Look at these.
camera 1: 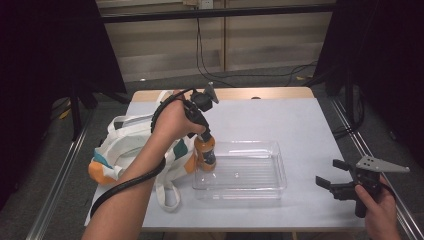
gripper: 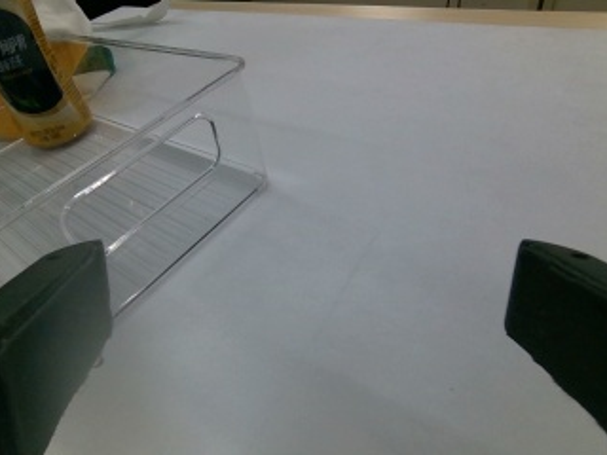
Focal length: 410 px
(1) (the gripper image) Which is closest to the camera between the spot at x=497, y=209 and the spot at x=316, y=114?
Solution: spot at x=497, y=209
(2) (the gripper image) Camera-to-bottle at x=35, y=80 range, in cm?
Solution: 29.0
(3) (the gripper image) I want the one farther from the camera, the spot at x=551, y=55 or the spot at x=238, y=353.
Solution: spot at x=551, y=55
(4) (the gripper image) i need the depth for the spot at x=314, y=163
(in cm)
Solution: 26.2
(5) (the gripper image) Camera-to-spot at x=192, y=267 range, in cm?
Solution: 21.0
